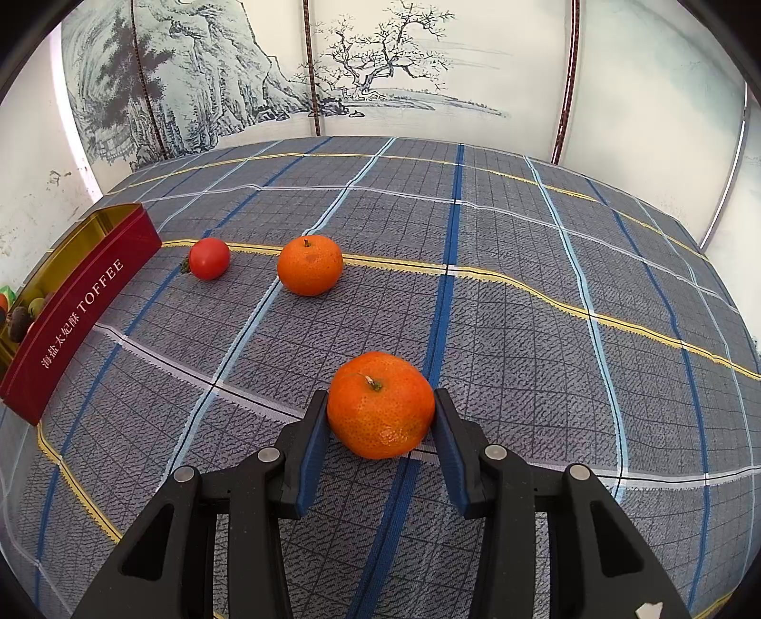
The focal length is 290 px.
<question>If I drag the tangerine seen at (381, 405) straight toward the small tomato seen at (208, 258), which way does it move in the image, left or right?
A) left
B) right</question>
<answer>A</answer>
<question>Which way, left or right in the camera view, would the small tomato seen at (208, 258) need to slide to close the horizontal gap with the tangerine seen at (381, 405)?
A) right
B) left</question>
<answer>A</answer>
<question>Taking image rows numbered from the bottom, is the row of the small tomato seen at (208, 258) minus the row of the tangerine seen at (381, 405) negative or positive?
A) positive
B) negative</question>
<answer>A</answer>
